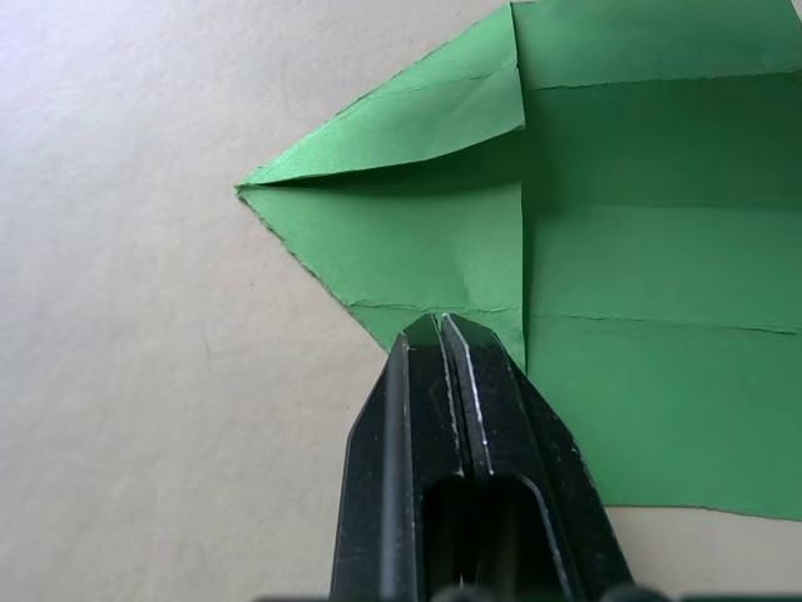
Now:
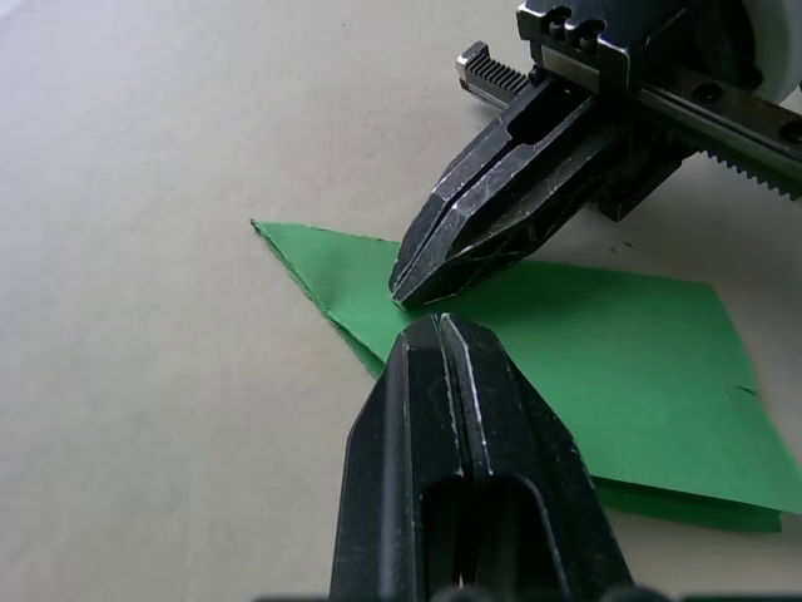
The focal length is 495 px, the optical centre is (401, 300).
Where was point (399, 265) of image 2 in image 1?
moved
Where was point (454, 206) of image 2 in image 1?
moved
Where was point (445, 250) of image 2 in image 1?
moved
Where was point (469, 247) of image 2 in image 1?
moved
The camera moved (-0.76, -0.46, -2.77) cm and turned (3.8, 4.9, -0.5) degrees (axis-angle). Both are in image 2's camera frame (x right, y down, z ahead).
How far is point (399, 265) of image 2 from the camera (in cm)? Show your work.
In image 1: it moved, so can't triangulate
Depth ≈ 13.1 cm
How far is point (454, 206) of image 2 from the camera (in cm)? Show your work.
In image 1: it moved, so can't triangulate
Depth ≈ 12.4 cm
